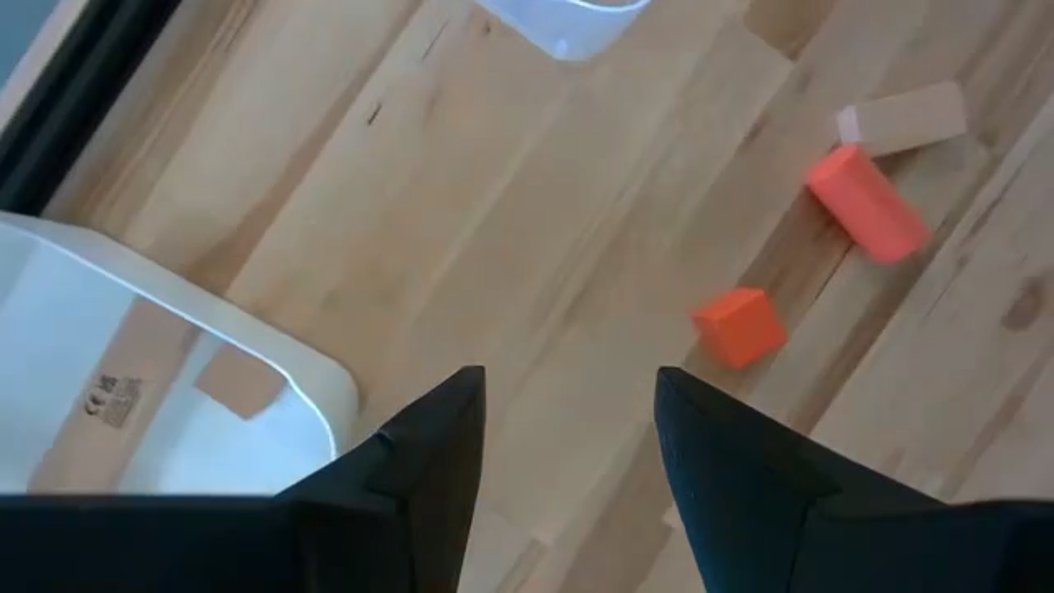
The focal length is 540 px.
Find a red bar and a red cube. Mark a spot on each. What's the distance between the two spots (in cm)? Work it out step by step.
Red bar: pixel (865, 203), depth ≈ 27.2 cm
Red cube: pixel (736, 323), depth ≈ 26.7 cm
Difference across the image ≈ 9.2 cm
Depth difference = 27.2 - 26.7 = 0.5 cm
Distance = sqrt(difference across the image^2 + depth difference^2) = sqrt(9.2^2 + 0.5^2) = 9.2 cm
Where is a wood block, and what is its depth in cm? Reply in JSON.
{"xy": [904, 119], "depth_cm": 28.0}
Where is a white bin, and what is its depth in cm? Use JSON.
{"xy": [193, 432], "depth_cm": 27.6}
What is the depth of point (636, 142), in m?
0.283
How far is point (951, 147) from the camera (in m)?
0.296
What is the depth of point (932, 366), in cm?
30.6
